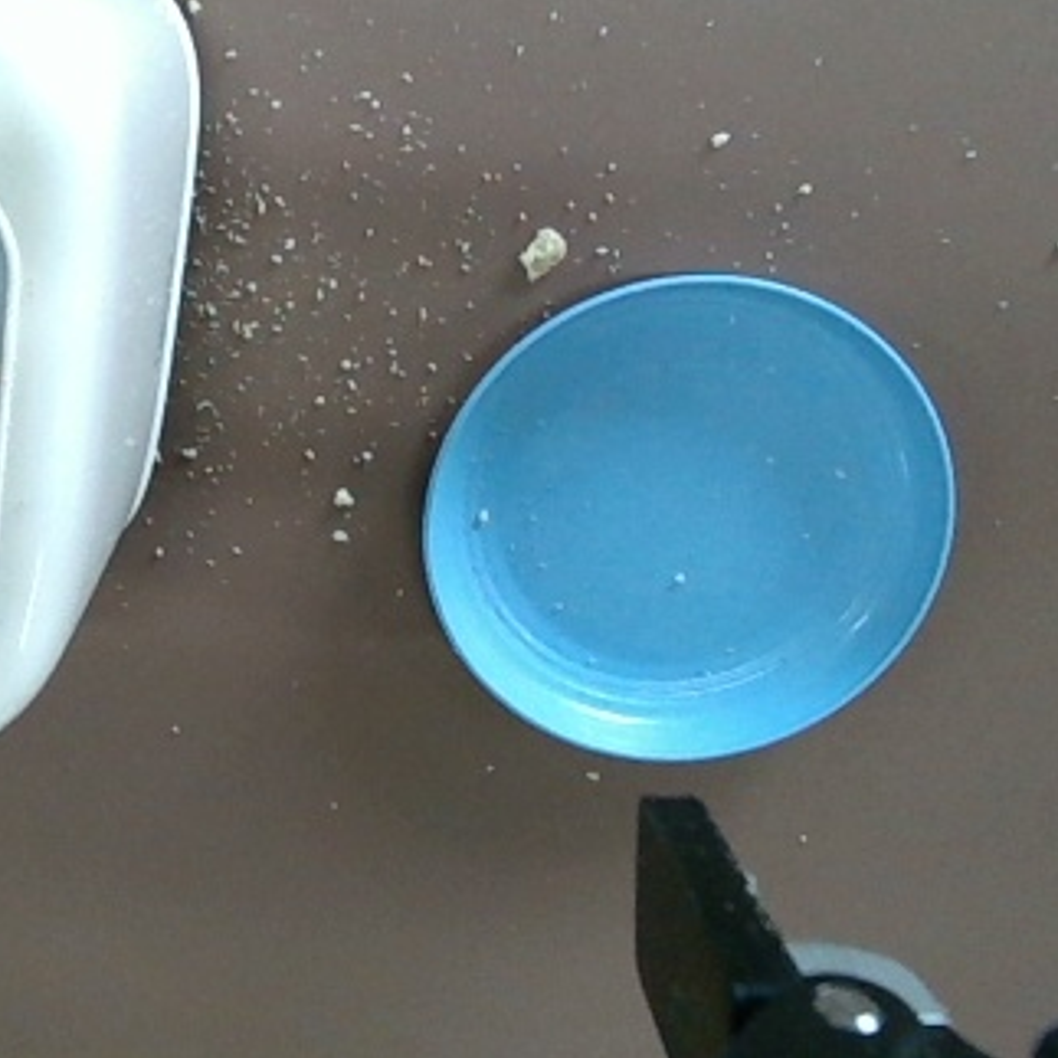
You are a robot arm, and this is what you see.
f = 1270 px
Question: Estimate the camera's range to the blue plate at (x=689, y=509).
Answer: 49.0 centimeters

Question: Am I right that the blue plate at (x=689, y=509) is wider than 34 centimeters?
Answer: No

